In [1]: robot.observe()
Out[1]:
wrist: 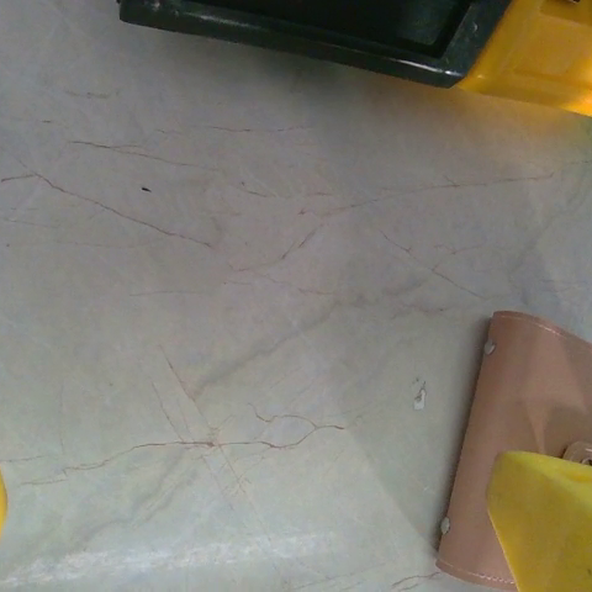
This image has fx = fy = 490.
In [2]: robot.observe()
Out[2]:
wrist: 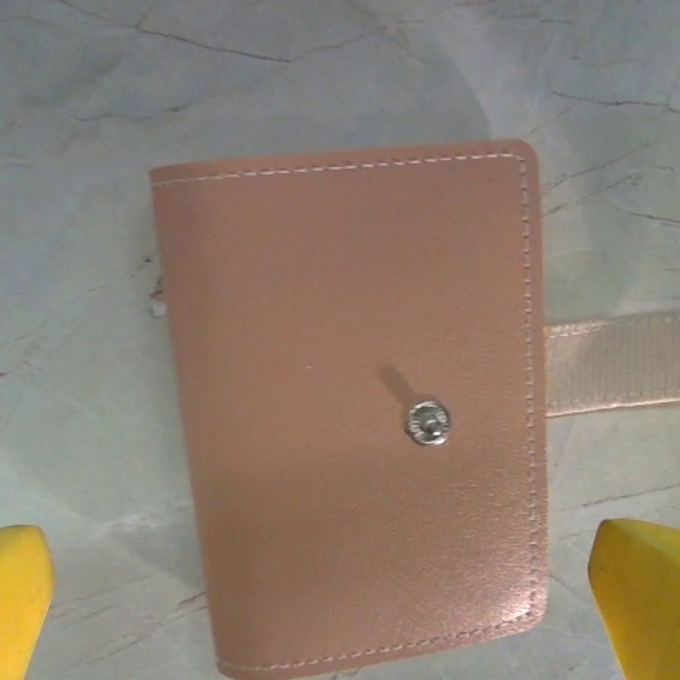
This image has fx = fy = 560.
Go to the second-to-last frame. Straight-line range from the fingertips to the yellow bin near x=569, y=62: 0.19 m.
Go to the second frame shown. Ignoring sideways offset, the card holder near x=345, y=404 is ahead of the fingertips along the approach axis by 0.02 m.
